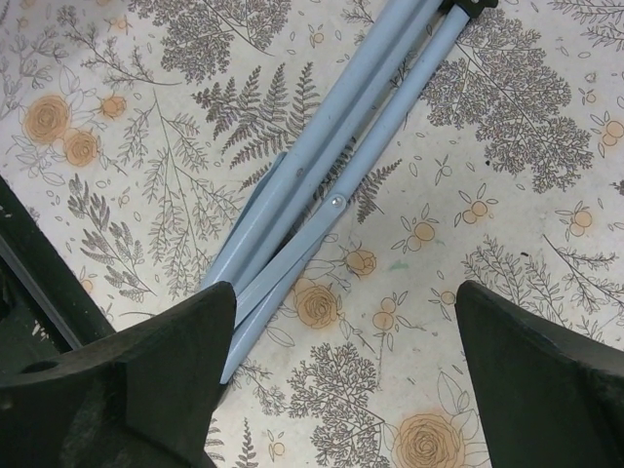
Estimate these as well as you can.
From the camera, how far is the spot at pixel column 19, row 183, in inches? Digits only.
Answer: 13.2
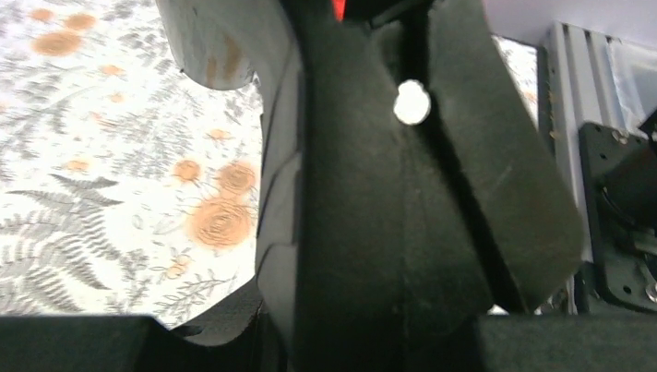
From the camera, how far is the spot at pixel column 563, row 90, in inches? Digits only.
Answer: 17.4
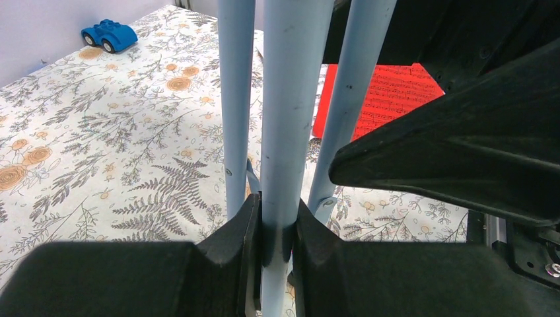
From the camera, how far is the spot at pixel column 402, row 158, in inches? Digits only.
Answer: 3.4
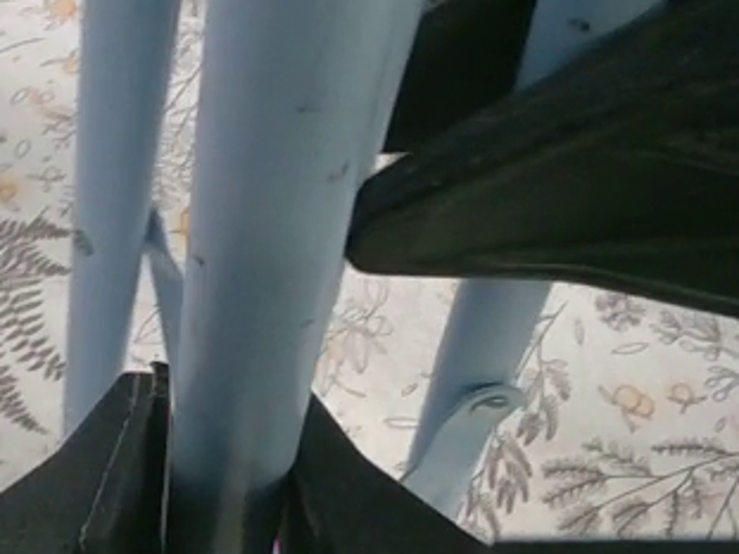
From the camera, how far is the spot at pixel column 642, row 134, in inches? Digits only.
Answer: 4.3
